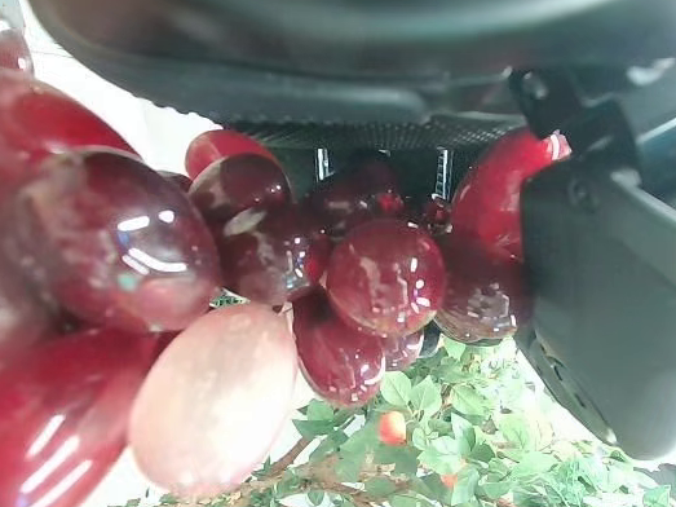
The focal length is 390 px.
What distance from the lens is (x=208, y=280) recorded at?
8.3 cm

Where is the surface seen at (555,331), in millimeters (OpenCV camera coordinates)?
(45, 16, 77)

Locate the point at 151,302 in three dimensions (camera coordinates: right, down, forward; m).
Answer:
(-0.034, 0.009, 0.076)

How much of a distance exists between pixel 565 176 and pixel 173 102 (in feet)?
0.199

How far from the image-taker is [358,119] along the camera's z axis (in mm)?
64

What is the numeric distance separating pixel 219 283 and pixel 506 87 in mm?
65

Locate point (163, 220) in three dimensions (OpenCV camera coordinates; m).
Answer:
(-0.032, -0.006, 0.076)

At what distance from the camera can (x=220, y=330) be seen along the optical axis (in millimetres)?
84

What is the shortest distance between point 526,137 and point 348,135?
4.3cm

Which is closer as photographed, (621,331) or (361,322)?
(621,331)

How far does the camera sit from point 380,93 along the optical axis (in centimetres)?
5.7

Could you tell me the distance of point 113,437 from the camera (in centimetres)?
7.6

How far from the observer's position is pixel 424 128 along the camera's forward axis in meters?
0.071

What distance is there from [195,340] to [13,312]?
0.029 metres

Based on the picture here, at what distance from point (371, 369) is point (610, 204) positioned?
0.189ft

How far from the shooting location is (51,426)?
2.72 inches

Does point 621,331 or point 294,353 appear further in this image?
point 294,353

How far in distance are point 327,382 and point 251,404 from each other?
0.058ft

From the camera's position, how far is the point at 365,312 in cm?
8.6

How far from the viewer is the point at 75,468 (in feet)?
0.234

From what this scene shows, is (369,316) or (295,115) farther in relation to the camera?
(369,316)
